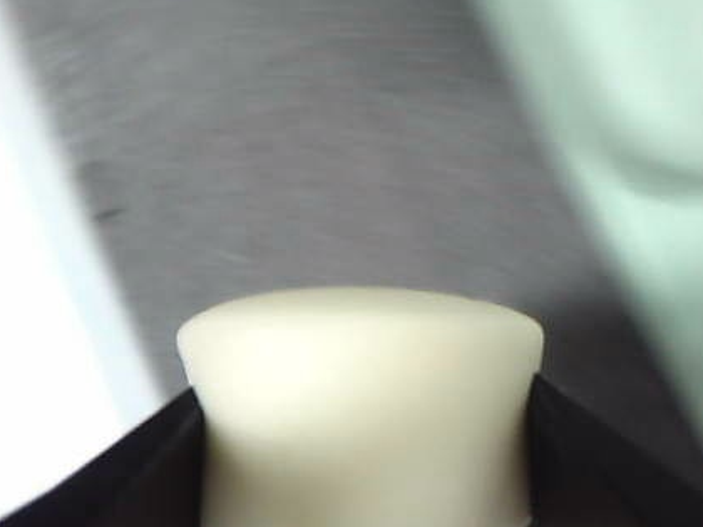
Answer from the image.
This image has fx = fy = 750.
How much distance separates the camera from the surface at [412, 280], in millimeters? It's roughly 247 millimeters from the lens.
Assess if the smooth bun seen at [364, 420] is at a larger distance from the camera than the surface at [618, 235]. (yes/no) No
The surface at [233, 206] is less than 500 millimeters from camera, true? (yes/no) Yes
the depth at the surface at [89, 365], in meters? About 0.256 meters.
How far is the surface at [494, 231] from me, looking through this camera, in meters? That's 0.245 meters.
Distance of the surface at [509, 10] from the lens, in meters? Somewhere near 0.180 meters.
